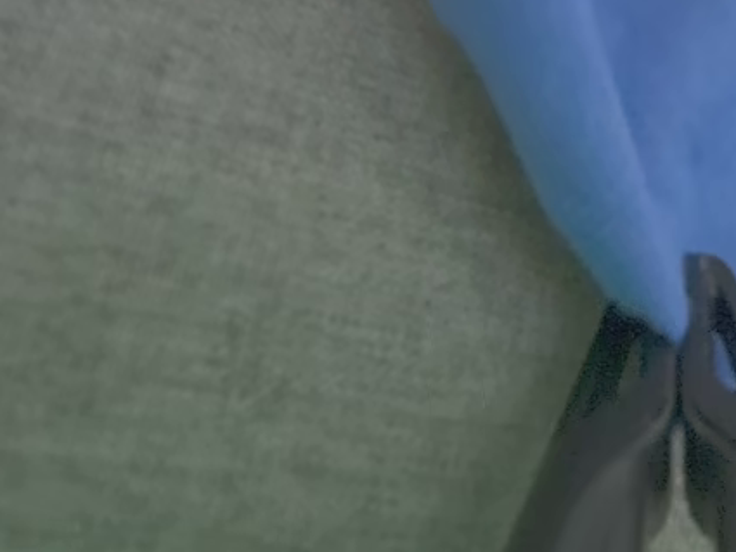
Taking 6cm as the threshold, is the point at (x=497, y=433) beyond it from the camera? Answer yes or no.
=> yes
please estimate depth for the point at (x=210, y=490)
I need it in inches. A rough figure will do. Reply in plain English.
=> The range from the camera to the point at (x=210, y=490) is 4in.
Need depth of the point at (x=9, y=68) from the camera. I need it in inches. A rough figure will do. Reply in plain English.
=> The point at (x=9, y=68) sits 4in from the camera.
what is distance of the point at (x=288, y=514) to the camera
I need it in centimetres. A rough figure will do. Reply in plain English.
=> The depth of the point at (x=288, y=514) is 10cm.
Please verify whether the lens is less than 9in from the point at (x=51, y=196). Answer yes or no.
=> yes
